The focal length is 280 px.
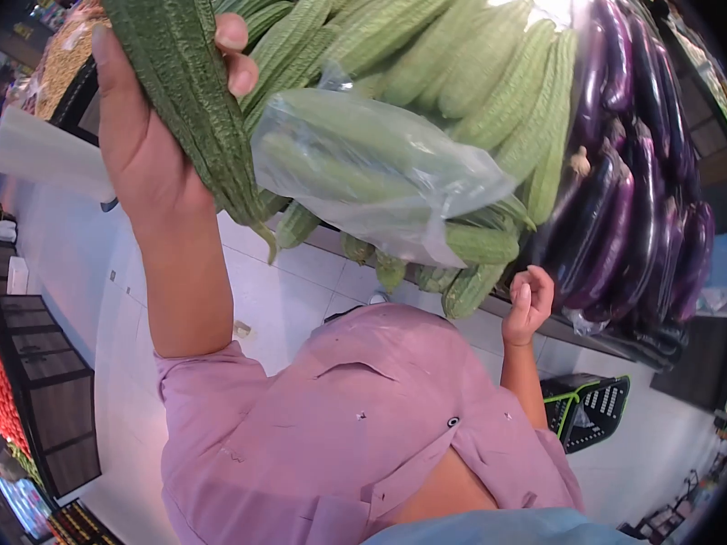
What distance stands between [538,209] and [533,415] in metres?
0.313

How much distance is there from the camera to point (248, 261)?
1338 millimetres

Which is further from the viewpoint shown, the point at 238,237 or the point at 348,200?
the point at 238,237

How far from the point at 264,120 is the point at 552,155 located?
0.370 meters

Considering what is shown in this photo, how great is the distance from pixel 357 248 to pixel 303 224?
0.085 m

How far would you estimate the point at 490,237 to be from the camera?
11.09 inches

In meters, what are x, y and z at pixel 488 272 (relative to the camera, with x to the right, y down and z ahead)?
(0.179, 0.000, 0.373)

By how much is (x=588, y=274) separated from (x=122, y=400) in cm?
259.5

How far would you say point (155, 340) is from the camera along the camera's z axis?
21.8 cm

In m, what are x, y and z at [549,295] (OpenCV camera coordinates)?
(0.251, 0.030, 0.316)

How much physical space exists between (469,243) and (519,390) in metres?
0.263

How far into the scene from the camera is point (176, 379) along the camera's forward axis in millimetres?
202

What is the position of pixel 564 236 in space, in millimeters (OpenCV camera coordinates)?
(315, -57, 351)

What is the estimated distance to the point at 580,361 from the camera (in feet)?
3.927

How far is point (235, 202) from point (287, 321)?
51.82 inches

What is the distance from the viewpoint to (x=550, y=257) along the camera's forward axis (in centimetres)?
37.2

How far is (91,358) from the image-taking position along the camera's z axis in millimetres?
1343

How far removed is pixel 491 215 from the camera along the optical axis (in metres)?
0.305

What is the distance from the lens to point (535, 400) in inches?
14.02
